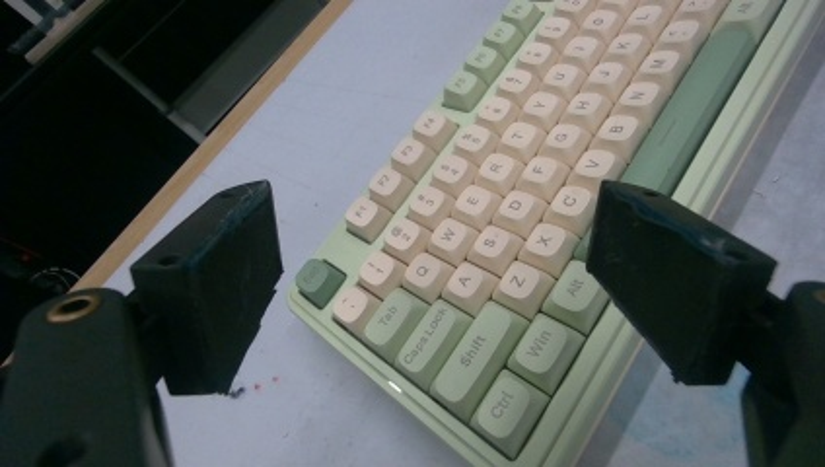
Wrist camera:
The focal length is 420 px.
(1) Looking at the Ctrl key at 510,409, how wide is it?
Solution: Maybe 0.017 meters.
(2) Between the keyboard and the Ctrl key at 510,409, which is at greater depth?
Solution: I think the keyboard.
